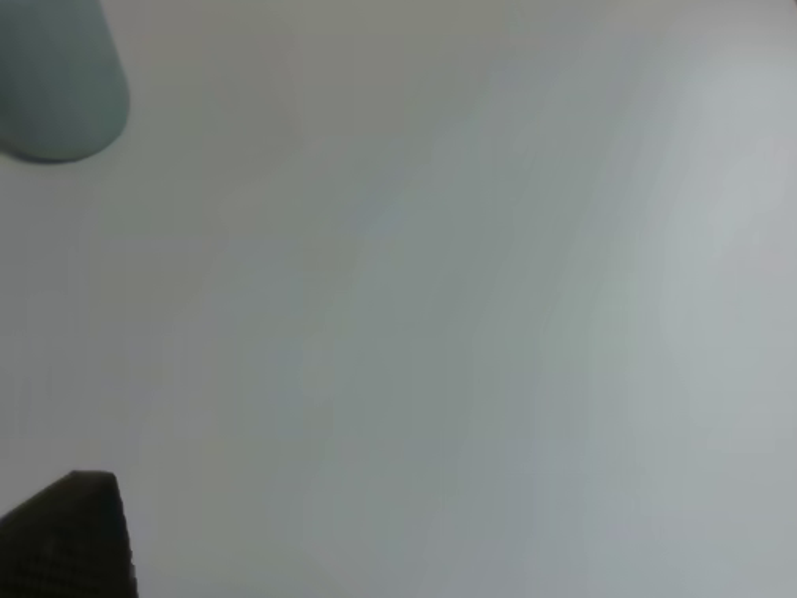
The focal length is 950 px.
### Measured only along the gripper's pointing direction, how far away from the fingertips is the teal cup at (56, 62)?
12.5 inches

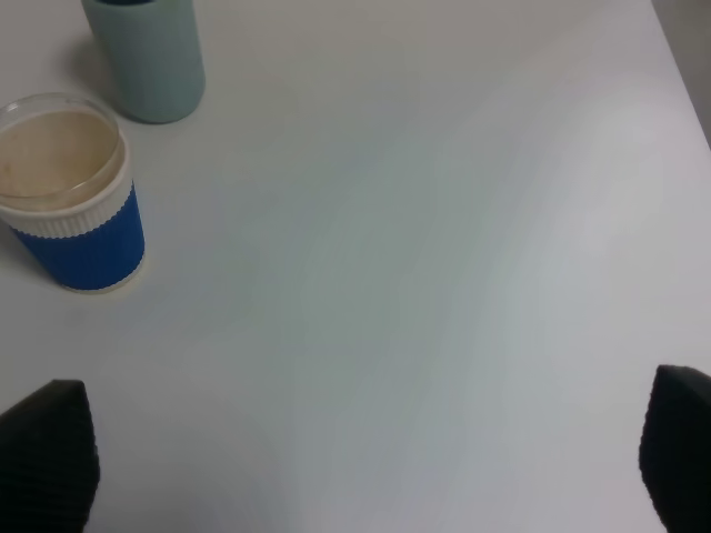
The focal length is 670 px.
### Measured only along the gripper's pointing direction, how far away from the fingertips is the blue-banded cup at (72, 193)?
8.0 inches

